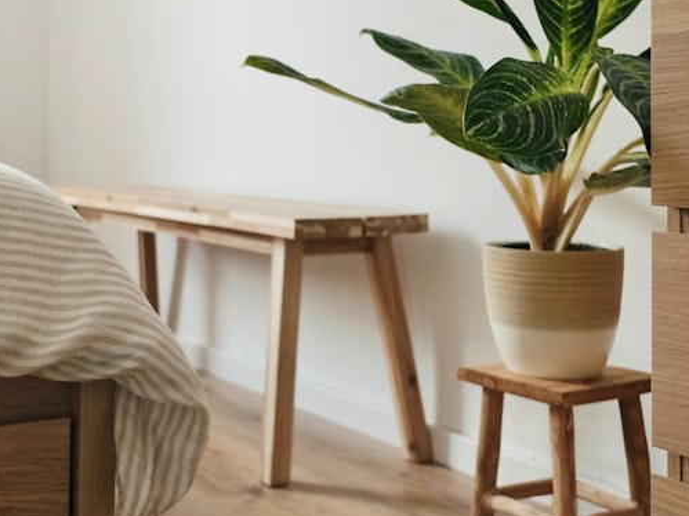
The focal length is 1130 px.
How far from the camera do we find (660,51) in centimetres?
97

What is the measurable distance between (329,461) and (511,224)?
0.57m

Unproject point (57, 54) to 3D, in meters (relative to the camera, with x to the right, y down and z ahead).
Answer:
(-0.96, -0.68, 3.75)

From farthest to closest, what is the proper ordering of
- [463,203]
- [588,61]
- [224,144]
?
[224,144], [463,203], [588,61]

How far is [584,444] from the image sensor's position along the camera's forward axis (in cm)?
192

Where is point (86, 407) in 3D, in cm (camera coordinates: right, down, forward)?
(-27, 16, 118)

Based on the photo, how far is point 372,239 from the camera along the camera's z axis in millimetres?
2151

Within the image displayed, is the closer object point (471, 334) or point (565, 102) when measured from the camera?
point (565, 102)

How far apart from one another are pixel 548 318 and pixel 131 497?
0.65 metres

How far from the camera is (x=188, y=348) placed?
3.07 m

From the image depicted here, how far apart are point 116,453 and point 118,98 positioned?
2.36m

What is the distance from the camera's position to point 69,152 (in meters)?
3.71

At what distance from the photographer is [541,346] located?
1592 mm

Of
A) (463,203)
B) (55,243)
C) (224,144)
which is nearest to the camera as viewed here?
(55,243)

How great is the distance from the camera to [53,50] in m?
3.77

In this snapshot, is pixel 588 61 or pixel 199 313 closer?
pixel 588 61

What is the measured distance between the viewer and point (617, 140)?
1.86 m

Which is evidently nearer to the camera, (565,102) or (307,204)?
(565,102)

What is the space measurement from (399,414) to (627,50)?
814 millimetres

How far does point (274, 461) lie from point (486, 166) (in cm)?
66

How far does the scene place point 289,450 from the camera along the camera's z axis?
2.02 meters

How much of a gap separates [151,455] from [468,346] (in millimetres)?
1046

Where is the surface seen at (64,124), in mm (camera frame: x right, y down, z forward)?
(-931, -442, 3730)
